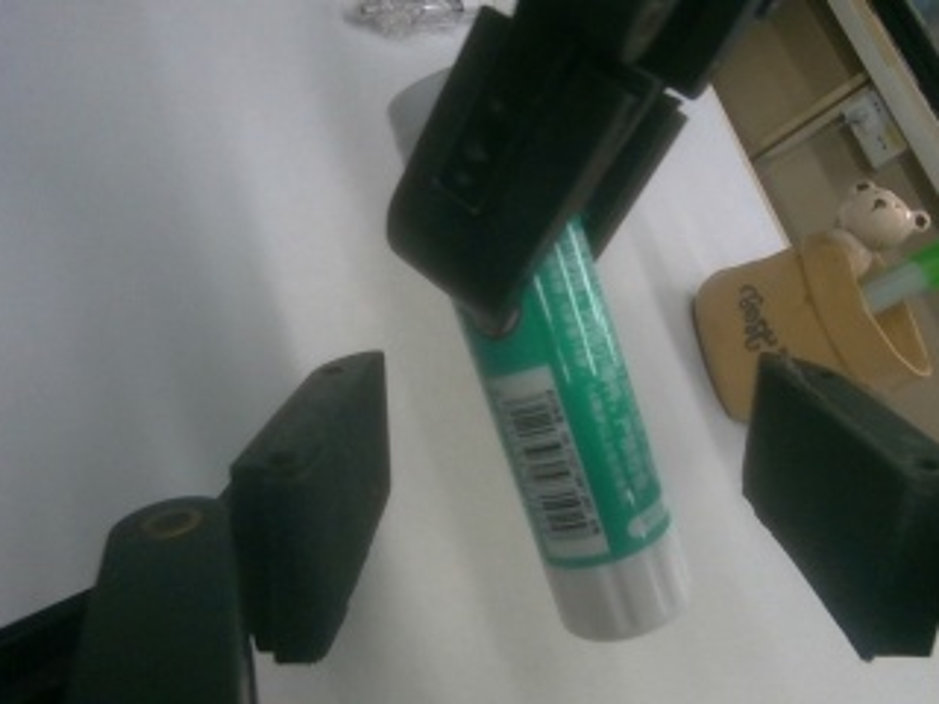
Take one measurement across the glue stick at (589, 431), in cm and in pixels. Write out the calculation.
Actual size ≈ 2.4 cm
Edges: (509, 457), (640, 416)
Size in pixels = sqrt((640 - 509)^2 + (457 - 416)^2) = 137 px
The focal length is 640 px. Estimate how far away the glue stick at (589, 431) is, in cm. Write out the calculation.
Depth = focal length * actual size / size in pixels = 640 * 2.4 / 137 = 11.2 cm
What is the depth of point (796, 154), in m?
1.53
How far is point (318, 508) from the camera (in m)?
0.07
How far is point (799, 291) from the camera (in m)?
0.27
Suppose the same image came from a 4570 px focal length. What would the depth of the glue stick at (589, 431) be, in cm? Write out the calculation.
Depth = focal length * actual size / size in pixels = 4570 * 2.4 / 137 = 80.1 cm
